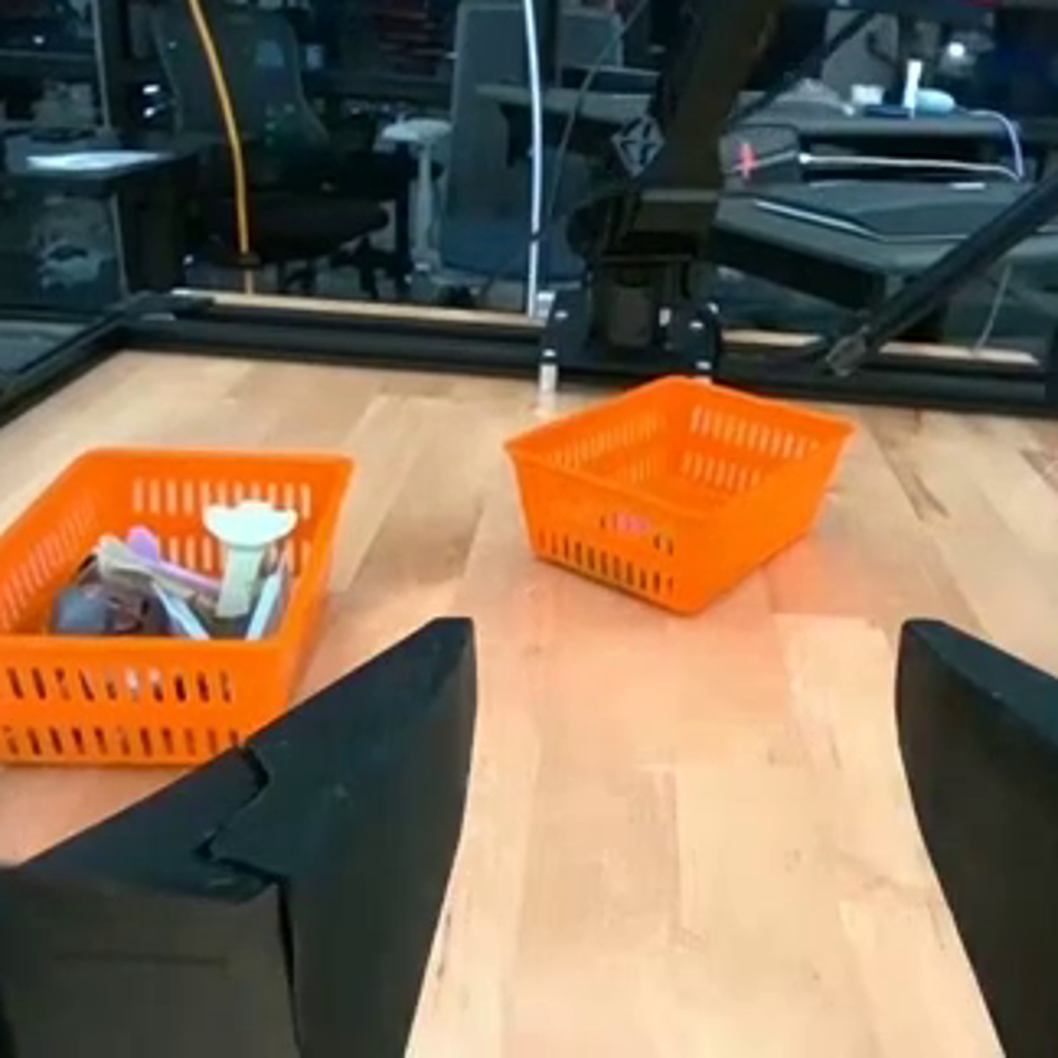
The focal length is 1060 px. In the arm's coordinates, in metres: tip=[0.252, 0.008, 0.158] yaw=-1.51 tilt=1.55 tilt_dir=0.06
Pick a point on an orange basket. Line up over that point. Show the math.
Orange basket: at (76, 700)
Where the gripper would land: below the picture
Error right in the picture ≈ -0.161 m
Error up in the picture ≈ 0.187 m
Picture right, in the arm's axes = (cos(yaw), sin(yaw)) = (cos(-1.51), sin(-1.51)) = (0.061, -0.998)
Picture up, in the arm's axes = (-sin(yaw), cos(yaw)) = (0.998, 0.061)
Move = error right × picture right + error up × picture up = -0.161 × (0.061, -0.998) + 0.187 × (0.998, 0.061) = (0.177, 0.172) m
Goal = tip + move = (0.252, 0.008) + (0.177, 0.172) = (0.429, 0.180) m
Length of the move = √(0.177² + 0.172²) = 0.247 m
Lined up to begin with (within 0.02 m)? 0.247 ≥ 0.02, so no
